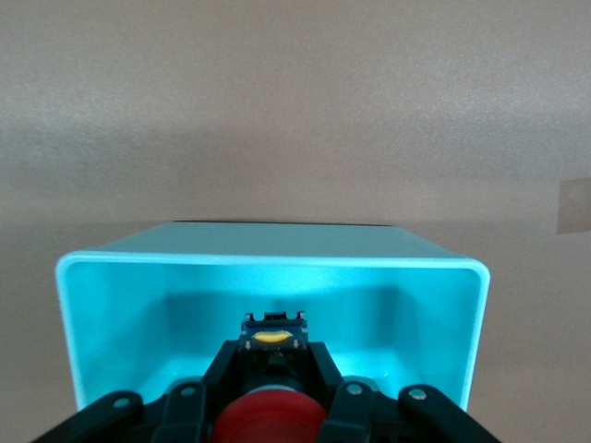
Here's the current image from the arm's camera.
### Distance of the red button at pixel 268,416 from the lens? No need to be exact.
10cm

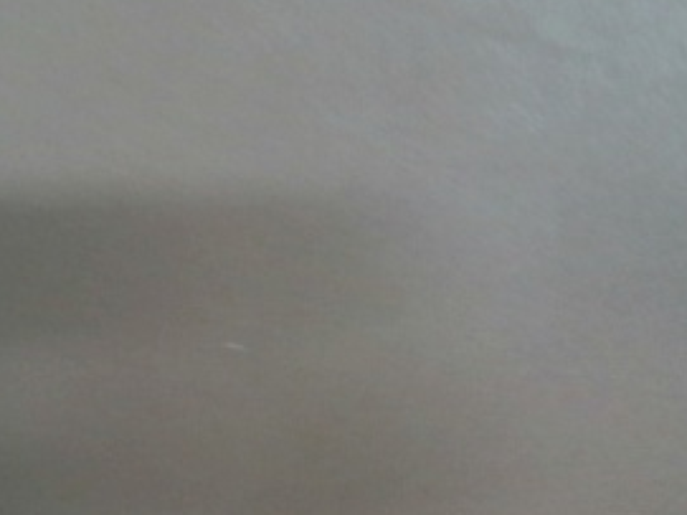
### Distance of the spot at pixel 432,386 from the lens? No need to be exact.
21cm

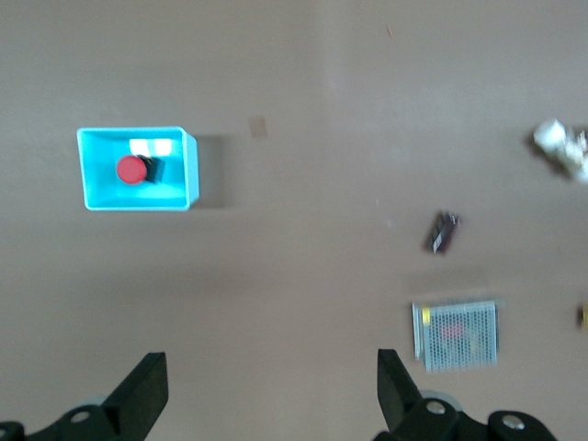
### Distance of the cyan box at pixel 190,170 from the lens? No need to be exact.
49cm

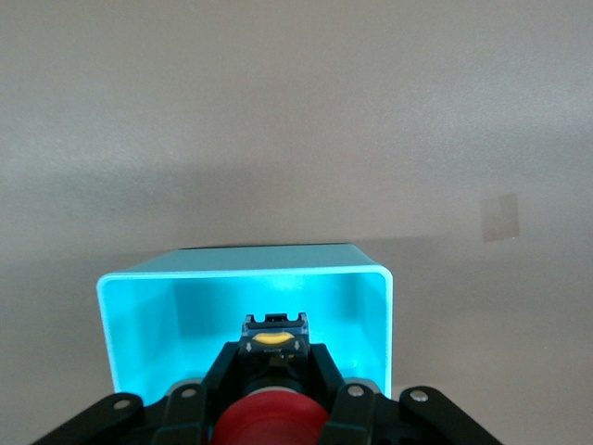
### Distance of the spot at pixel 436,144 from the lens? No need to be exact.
23cm

